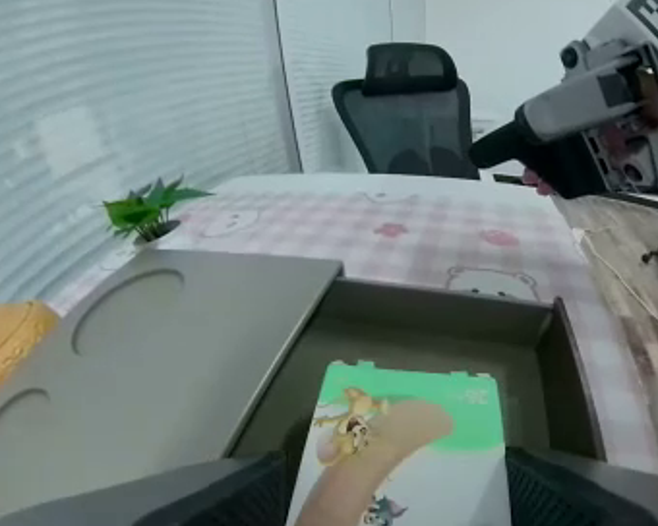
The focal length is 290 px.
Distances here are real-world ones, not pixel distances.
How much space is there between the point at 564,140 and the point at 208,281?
0.946ft

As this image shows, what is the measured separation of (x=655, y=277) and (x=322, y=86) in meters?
2.218

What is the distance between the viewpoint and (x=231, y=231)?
0.377 metres

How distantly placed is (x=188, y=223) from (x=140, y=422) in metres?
0.382

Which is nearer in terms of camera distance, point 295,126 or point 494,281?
point 494,281

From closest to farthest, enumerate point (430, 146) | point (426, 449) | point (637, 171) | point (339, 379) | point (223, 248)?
point (426, 449), point (339, 379), point (637, 171), point (223, 248), point (430, 146)

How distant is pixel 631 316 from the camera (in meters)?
1.001

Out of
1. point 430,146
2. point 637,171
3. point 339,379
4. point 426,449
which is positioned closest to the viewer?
point 426,449

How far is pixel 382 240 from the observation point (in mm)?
293

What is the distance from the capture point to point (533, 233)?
0.266m

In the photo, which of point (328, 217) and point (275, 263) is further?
point (328, 217)

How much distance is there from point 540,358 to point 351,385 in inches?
4.46

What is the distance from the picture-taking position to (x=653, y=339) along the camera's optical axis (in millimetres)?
845

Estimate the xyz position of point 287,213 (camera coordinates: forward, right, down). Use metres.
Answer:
(0.397, -0.056, -0.066)

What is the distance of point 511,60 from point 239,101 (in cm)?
272.2

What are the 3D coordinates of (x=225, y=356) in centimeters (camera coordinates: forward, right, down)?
(12.6, -4.7, 4.0)

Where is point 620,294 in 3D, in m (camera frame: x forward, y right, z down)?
(1.140, 1.632, 0.123)

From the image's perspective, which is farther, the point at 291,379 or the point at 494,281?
the point at 494,281

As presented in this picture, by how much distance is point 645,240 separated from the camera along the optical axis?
1528mm

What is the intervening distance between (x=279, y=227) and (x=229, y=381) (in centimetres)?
26.4

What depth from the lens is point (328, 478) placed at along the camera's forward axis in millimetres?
74

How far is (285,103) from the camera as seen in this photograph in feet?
2.638

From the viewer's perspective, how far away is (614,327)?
5.47 inches
